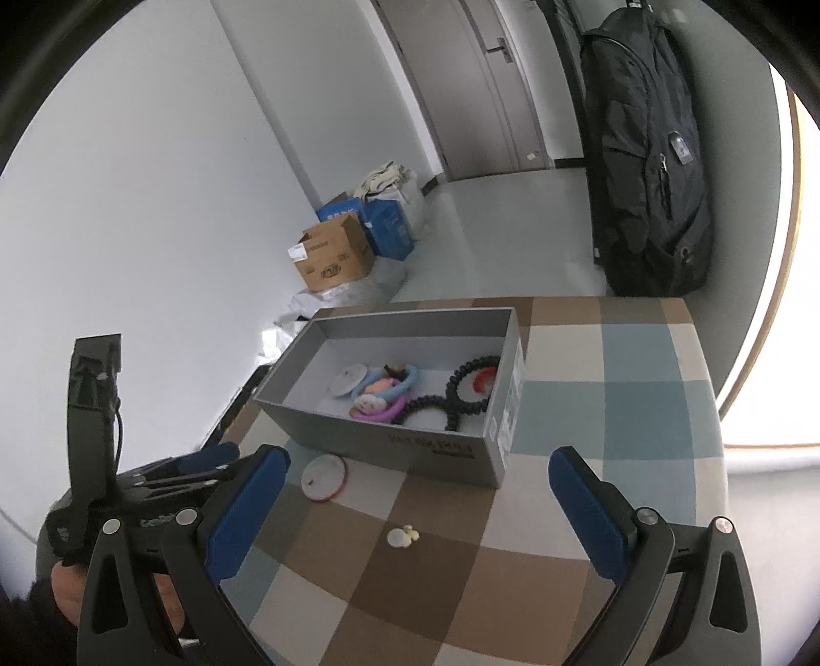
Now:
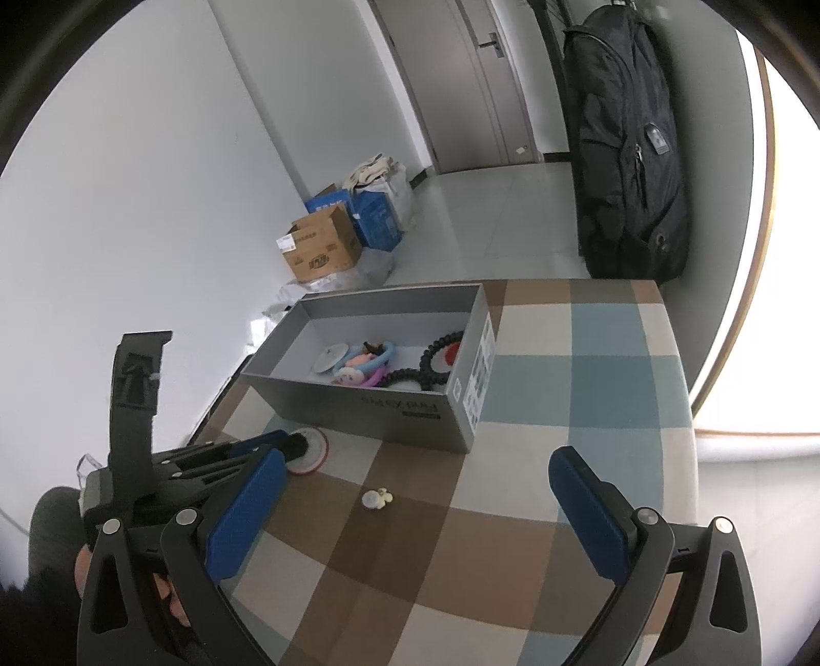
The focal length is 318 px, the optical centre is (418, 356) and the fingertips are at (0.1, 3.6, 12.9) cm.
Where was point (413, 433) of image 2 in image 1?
[442, 469]
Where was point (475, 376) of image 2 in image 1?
[508, 409]
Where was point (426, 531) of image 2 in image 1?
[454, 570]
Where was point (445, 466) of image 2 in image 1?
[474, 503]
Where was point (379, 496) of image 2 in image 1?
[405, 534]
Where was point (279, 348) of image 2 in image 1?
[294, 370]
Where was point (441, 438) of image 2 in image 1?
[470, 474]
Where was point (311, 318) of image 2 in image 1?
[327, 338]
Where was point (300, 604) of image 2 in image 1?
[321, 641]
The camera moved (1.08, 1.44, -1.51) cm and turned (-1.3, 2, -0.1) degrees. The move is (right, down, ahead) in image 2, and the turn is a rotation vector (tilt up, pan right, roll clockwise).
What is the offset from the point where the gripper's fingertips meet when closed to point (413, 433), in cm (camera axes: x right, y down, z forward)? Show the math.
Same point in image 1: (442, 469)
Lens distortion: too large to triangulate
Depth ~ 19.6 cm
Right of the camera = (x - centre x) * depth / focal length = (413 - 418) * 19.6 / 318 = -0.3 cm
Down from the camera = (y - centre y) * depth / focal length = (433 - 356) * 19.6 / 318 = 4.7 cm
From the fingertips = (right, down, depth) - fingertips = (-0.3, 4.7, 19.6) - (0.1, 3.6, 12.9) = (-0.4, 1.1, 6.7) cm
Would closing now pinch that exact spot? no
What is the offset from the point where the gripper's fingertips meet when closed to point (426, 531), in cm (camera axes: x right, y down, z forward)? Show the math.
Same point in image 1: (454, 570)
Lens distortion: too large to triangulate
Depth ~ 16.7 cm
Right of the camera ~ 0.4 cm
Down from the camera ~ 10.3 cm
From the fingertips = (right, down, depth) - fingertips = (0.4, 10.3, 16.7) - (0.1, 3.6, 12.9) = (0.3, 6.7, 3.8) cm
Would closing now pinch that exact spot? no
